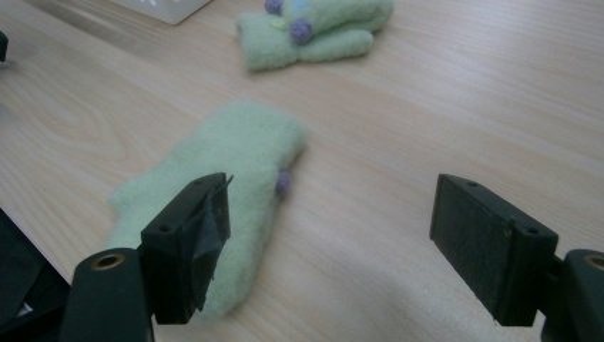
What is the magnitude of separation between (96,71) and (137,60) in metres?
0.033

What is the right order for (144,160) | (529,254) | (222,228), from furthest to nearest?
(144,160) → (222,228) → (529,254)

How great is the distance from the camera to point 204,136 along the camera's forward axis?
0.546 ft

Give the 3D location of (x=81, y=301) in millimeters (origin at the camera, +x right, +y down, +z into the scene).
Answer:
(-38, 23, 54)

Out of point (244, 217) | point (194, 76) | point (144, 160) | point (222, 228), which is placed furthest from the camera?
point (194, 76)

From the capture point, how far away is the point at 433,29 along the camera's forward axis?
23.0 cm

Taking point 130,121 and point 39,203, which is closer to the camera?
point 39,203

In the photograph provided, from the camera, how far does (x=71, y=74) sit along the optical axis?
0.790 feet

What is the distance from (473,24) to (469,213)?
0.209 metres

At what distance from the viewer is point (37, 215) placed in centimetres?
17.1

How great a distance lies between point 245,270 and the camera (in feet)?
0.418

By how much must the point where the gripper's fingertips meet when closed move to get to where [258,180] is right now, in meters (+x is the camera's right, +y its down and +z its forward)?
(-0.028, -0.002, 0.029)

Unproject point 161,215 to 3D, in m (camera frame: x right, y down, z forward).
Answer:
(-0.033, 0.011, 0.072)

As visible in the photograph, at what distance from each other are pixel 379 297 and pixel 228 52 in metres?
0.201

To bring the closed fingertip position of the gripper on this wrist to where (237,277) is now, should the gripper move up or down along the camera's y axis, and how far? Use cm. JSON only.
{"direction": "down", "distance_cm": 3.6}

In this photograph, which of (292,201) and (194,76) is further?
(194,76)

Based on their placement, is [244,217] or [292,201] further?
[292,201]

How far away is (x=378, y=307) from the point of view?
0.128m

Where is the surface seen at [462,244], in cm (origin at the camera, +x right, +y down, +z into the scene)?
(4.4, 2.0, 8.4)

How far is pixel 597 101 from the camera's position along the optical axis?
179 mm

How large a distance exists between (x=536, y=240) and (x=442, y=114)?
0.443 feet

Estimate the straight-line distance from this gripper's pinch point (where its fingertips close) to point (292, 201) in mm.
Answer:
50

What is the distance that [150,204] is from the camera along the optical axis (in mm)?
149

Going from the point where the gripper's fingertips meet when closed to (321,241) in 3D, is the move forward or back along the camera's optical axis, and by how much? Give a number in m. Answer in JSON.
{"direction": "forward", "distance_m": 0.034}

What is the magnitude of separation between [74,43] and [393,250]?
306mm

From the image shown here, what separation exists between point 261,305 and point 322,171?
7.4 cm

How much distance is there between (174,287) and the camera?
0.067 metres
